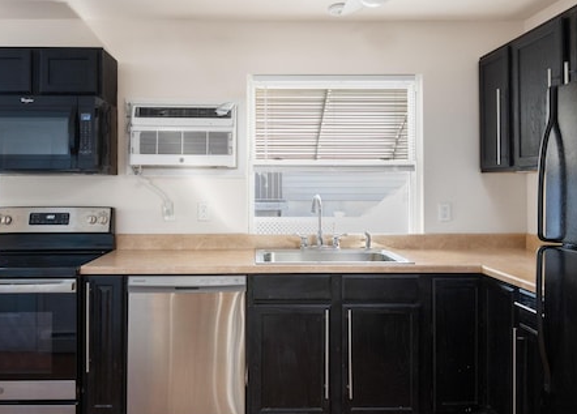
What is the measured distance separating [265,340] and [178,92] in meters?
1.59

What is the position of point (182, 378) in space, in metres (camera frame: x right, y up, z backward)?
(-0.53, -0.84, -2.35)

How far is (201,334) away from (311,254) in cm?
85

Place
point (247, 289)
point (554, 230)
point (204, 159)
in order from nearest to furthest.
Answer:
point (554, 230) → point (247, 289) → point (204, 159)

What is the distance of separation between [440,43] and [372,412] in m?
2.21

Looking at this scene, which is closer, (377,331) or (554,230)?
(554,230)

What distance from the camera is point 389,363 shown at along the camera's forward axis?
2396mm

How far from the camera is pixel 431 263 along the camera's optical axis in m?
2.43

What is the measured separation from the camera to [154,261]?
96.1 inches

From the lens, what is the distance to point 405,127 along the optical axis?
10.0ft

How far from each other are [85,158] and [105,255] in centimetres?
57

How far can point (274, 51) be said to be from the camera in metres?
2.91

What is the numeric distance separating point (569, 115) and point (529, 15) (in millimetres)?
1785

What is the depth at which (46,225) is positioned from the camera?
2.78m

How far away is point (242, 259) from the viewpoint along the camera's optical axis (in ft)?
8.34

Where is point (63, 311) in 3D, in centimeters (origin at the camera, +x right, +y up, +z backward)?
(-109, -50, -226)

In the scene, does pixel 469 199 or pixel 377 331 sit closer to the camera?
pixel 377 331

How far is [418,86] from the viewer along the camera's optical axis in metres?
3.01

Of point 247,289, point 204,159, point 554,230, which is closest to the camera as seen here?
point 554,230

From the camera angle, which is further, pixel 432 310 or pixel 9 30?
pixel 9 30

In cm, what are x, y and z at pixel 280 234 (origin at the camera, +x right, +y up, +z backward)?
(-5, -17, -297)

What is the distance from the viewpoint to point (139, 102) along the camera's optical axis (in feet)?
9.40

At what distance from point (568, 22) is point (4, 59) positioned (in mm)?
2886
